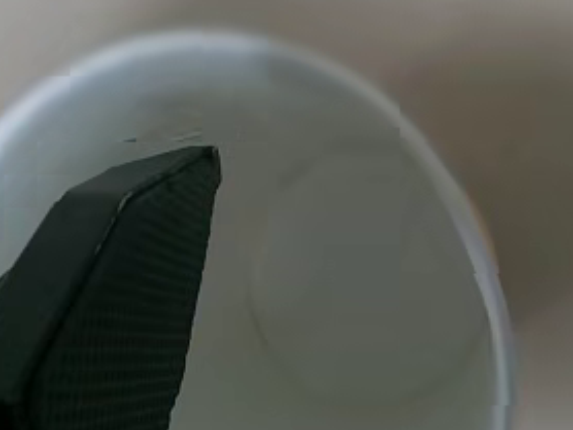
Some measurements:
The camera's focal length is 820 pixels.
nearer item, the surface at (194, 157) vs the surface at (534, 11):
the surface at (194, 157)
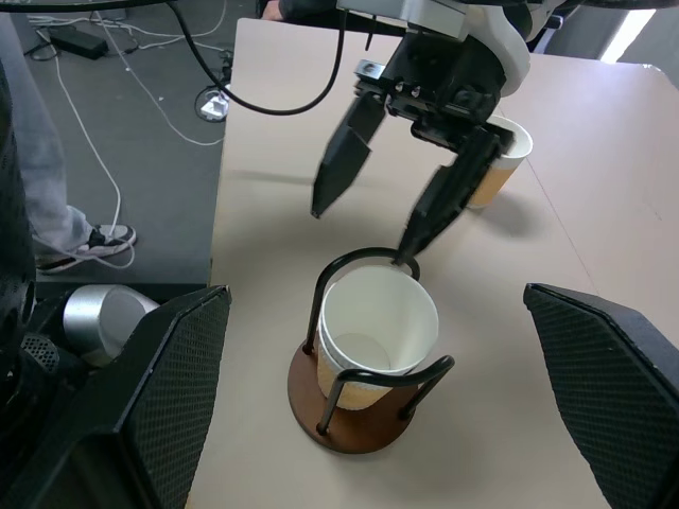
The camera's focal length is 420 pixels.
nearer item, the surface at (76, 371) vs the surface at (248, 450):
the surface at (248, 450)
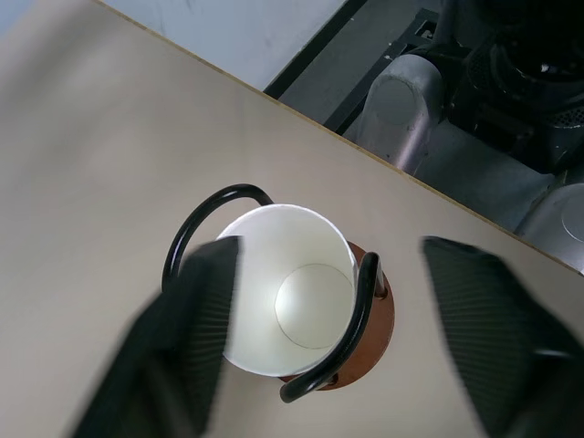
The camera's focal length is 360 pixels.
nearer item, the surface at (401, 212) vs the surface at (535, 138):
the surface at (401, 212)
